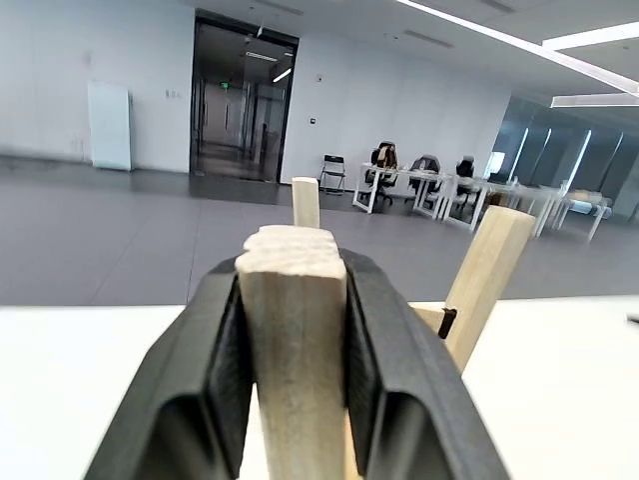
Straight-line distance, the spot at pixel x=312, y=305 to the leg at x=295, y=340: 10 mm.
The spot at pixel x=249, y=297 and the spot at pixel x=275, y=397 sit about 28 mm from each other.
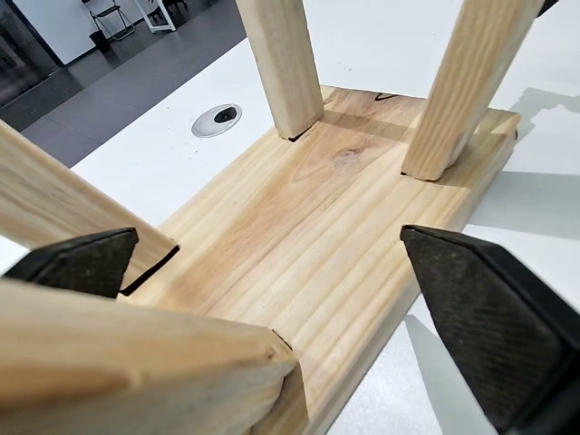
Straight-line distance, the seat board at x=308, y=227 to the spot at pixel x=346, y=227: 23 mm.
The spot at pixel x=444, y=286 and the spot at pixel x=431, y=379 sit about 64 mm from each other.
